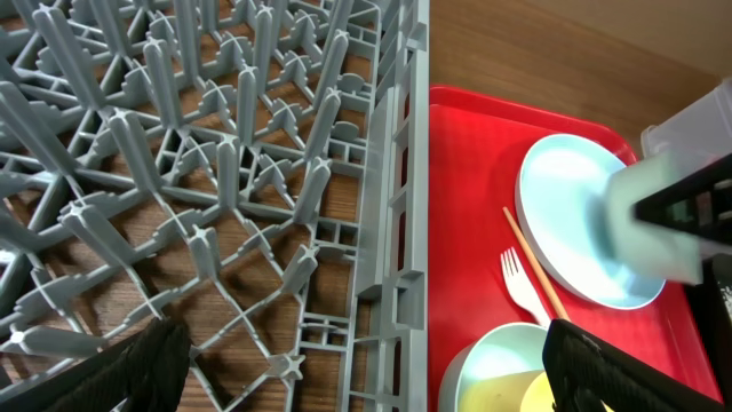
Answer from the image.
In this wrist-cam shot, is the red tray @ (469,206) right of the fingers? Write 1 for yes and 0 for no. 1
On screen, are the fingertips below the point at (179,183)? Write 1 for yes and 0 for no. 1
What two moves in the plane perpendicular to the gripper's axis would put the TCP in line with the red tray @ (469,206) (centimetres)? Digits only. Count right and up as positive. [9.5, -7.9]
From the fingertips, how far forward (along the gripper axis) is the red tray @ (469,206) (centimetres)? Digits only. 23.9
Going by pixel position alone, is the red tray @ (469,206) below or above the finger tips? above
